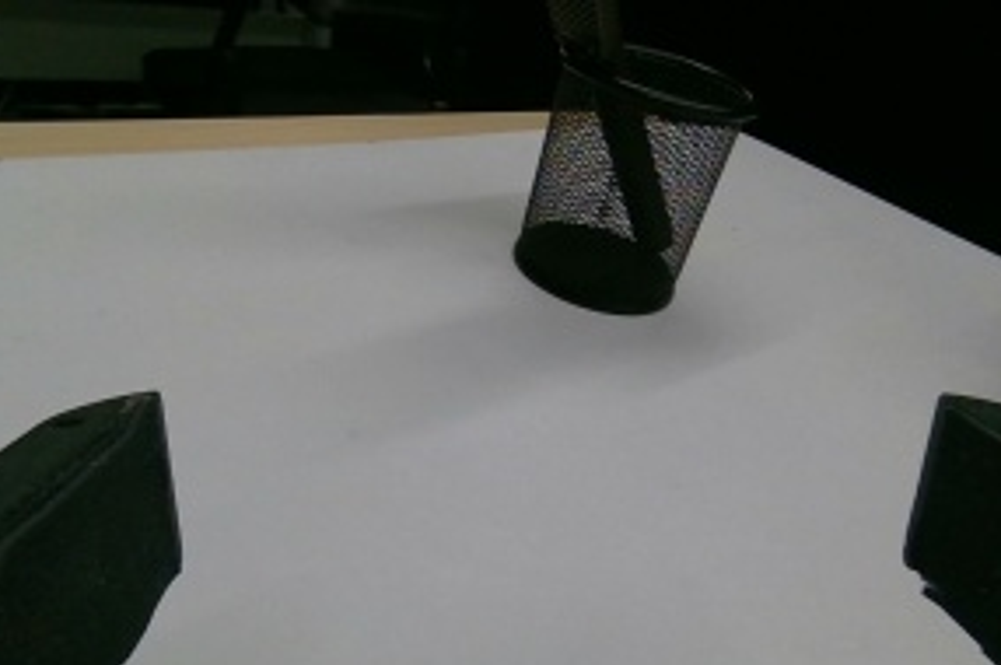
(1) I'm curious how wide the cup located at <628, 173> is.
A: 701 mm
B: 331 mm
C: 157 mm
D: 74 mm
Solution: D: 74 mm
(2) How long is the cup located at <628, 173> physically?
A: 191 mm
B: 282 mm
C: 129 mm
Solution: C: 129 mm
